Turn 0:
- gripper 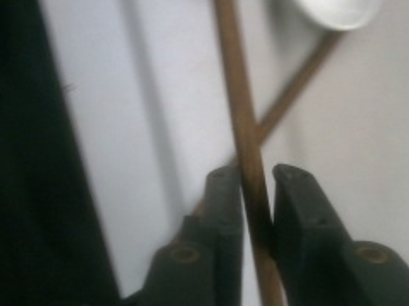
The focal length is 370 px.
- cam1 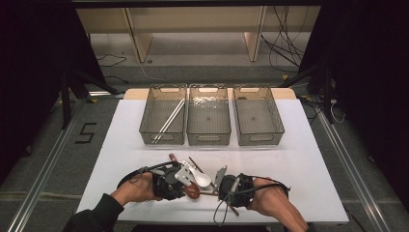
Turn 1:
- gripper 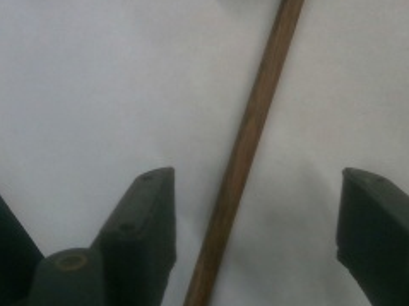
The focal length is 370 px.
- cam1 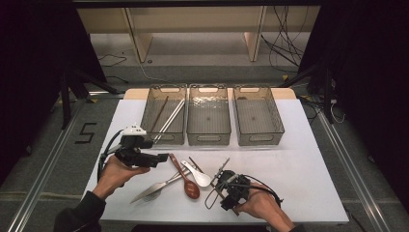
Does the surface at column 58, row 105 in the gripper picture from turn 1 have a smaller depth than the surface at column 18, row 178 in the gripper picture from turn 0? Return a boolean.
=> True
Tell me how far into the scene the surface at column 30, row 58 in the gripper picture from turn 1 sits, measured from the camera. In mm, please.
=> 121 millimetres
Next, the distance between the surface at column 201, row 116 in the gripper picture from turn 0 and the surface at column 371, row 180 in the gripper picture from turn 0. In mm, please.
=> 88 millimetres
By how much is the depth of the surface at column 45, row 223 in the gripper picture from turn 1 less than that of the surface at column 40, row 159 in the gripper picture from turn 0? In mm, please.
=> 63 millimetres
